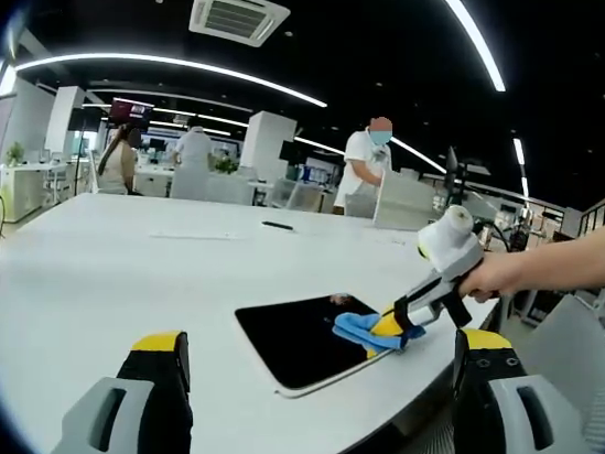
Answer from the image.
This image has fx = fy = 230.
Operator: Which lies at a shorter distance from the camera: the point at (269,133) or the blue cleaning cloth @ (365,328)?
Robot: blue cleaning cloth @ (365,328)
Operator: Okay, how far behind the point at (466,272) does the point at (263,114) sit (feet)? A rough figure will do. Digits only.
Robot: 19
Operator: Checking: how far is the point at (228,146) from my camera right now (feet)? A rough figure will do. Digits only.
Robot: 21
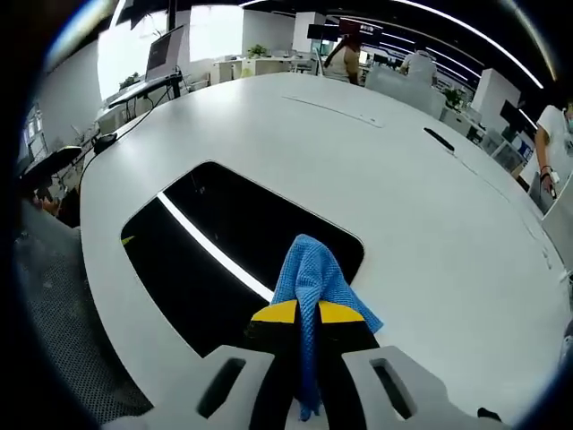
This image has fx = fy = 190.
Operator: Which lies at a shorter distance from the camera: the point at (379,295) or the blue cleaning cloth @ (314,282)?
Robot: blue cleaning cloth @ (314,282)
